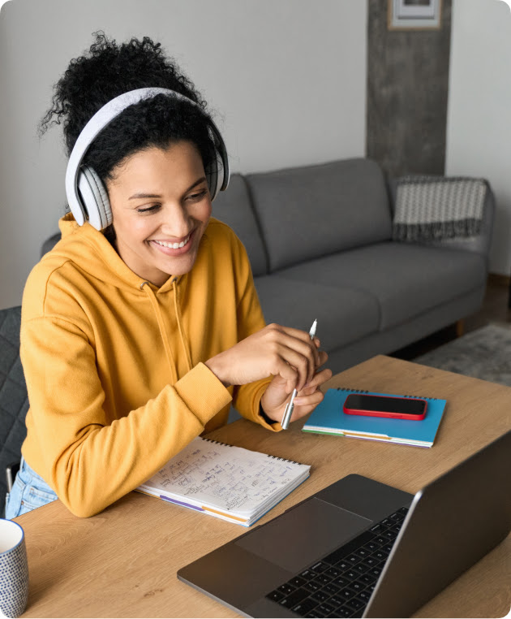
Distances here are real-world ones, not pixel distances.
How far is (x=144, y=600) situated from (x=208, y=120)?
71cm

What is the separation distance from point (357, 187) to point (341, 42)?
2.77 feet

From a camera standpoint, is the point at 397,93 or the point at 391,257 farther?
the point at 397,93

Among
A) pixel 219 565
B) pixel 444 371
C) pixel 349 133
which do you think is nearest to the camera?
pixel 219 565

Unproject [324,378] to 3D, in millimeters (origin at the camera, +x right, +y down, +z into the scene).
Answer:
(111, 111, 1126)

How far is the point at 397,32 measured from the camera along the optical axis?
13.4 feet

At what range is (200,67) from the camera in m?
3.11

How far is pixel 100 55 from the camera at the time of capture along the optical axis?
109 centimetres

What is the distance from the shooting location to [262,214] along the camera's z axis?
3.18 m

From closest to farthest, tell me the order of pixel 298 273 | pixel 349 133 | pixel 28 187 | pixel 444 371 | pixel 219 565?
pixel 219 565, pixel 444 371, pixel 28 187, pixel 298 273, pixel 349 133

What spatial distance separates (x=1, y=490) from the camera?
1377mm

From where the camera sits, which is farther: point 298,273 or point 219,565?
point 298,273

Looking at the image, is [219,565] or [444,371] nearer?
[219,565]

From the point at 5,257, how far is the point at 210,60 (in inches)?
50.9

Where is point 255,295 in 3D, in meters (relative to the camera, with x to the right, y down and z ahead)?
(0.00, -0.03, 1.43)

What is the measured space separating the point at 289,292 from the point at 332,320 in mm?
226

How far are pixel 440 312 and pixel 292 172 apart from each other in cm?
99

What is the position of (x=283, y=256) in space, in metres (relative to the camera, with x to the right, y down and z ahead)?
(0.13, -0.24, 3.20)

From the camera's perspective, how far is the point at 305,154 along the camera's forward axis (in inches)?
148

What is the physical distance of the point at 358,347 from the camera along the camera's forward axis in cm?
290

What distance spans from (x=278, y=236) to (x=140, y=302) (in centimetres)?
206

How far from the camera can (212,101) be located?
3.19 meters

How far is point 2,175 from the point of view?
8.45 ft
